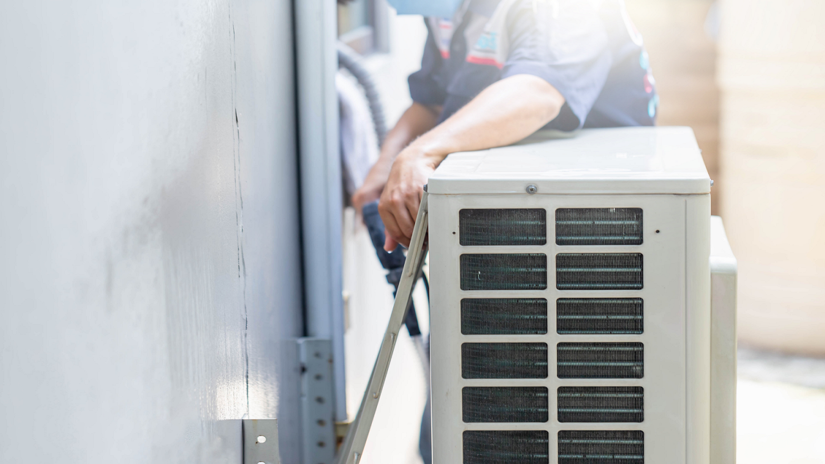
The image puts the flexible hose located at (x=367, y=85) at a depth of 212 centimeters.
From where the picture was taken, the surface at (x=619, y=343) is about 127 centimeters away.
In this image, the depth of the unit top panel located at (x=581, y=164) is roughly 131 centimeters.
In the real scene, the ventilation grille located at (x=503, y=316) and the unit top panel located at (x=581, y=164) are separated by 19 centimeters, point to point.
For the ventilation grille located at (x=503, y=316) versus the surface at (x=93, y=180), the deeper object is the ventilation grille located at (x=503, y=316).
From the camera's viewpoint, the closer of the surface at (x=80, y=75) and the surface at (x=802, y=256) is the surface at (x=80, y=75).
